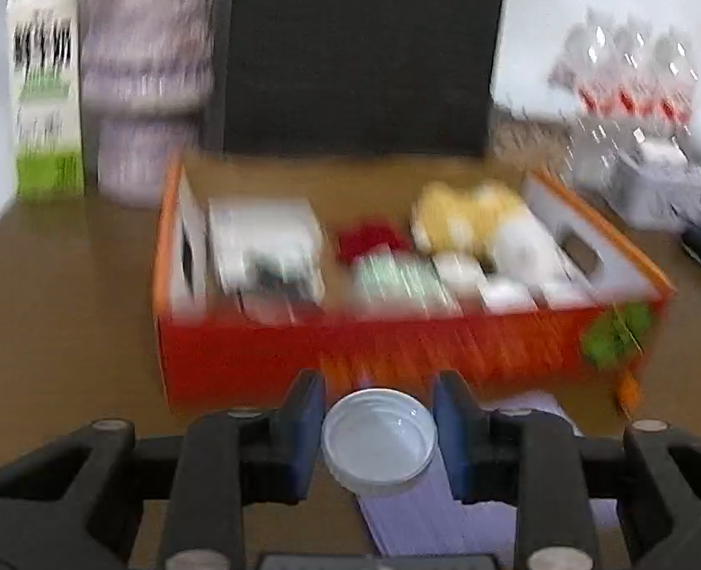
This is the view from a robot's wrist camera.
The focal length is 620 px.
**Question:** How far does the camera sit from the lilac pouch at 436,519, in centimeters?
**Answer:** 28.8cm

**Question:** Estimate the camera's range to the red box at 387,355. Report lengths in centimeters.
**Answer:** 34.5cm

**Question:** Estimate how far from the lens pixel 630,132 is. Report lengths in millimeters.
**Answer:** 661mm

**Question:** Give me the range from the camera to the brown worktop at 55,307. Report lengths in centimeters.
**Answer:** 41.7cm

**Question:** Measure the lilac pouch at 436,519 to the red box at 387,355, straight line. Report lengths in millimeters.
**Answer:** 98mm

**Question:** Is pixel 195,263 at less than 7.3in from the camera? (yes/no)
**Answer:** no

